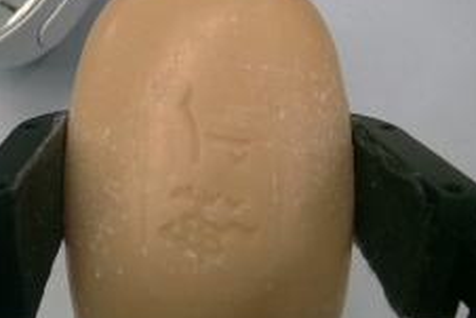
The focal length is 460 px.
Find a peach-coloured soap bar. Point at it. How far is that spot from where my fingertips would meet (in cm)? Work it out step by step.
Where the fingertips would meet: at (195, 136), depth ≈ 10.8 cm
Peach-coloured soap bar: at (209, 199), depth ≈ 8.2 cm
Ahead = object depth - fingertip depth = 8.2 - 10.8 = -2.6 cm
Right of the fingertips ≈ 0.1 cm
Down from the fingertips ≈ 1.2 cm
Straight-line distance = sqrt(ahead^2 + right^2 + down^2) = sqrt((-2.6)^2 + 0.1^2 + 1.2^2) = 2.9 cm
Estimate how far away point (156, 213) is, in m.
0.08
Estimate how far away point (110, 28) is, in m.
0.10
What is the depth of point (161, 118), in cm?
8.5
